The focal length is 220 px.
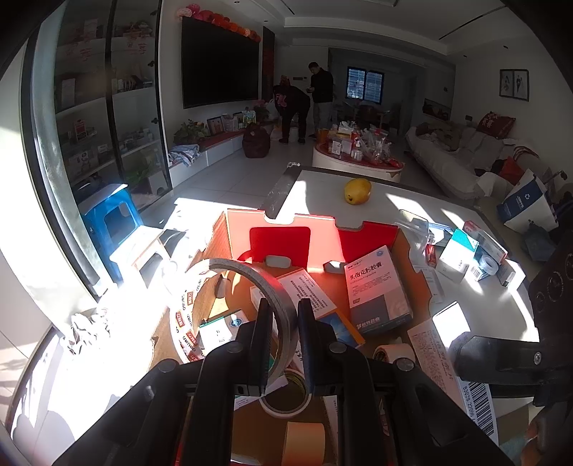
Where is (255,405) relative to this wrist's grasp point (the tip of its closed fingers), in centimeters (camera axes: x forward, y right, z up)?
(4.1, -2.6, -11.9)

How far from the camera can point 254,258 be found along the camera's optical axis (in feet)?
1.065

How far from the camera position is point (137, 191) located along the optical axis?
4.303ft

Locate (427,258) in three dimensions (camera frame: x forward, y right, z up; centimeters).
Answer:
(34.9, 27.2, -2.3)

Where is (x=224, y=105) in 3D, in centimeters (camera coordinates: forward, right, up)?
(233.7, -75.1, 181.4)

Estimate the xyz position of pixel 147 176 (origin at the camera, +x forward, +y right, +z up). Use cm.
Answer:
(136.3, -102.5, 53.2)

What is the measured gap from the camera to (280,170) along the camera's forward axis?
7.186 feet

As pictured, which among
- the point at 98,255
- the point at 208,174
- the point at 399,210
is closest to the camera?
the point at 399,210

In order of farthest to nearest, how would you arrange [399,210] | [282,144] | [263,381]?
1. [282,144]
2. [399,210]
3. [263,381]

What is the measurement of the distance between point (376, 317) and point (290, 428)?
5.83 inches

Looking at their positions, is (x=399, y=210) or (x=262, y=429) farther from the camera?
(x=399, y=210)

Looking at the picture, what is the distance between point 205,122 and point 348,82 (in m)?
4.429

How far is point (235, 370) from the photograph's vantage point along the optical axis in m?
0.068

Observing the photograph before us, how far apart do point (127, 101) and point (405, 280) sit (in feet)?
5.715

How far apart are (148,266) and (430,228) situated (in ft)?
4.070

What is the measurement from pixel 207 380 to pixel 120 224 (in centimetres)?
143.4

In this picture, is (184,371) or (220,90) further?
(220,90)

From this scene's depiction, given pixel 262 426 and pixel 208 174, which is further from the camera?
pixel 208 174

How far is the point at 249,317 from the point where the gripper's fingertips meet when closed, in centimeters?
13.7

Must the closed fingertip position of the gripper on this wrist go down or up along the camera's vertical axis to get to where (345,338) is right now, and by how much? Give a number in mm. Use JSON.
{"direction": "down", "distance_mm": 60}

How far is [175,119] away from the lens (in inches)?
64.70

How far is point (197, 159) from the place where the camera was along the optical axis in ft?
6.028

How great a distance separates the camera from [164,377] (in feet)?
0.192

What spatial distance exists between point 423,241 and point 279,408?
0.323 meters

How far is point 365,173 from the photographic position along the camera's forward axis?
139.0 cm

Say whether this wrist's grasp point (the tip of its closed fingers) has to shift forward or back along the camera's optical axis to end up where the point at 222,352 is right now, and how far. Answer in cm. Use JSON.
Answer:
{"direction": "back", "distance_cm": 5.7}

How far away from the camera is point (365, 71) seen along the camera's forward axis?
3.941 m
